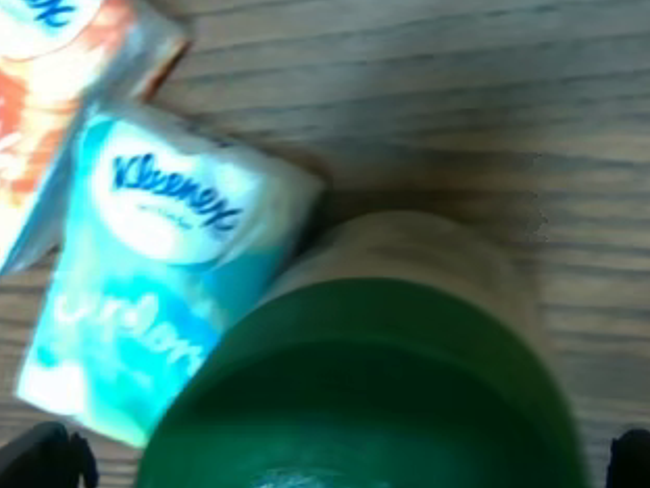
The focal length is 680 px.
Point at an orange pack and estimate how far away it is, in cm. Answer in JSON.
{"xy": [30, 40], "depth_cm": 13.9}
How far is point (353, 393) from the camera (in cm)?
8.7
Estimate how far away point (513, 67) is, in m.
0.16
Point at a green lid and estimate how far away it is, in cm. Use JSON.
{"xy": [359, 466], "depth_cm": 8.5}
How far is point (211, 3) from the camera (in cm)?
16.4
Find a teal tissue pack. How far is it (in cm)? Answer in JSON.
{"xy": [188, 213], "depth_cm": 14.2}
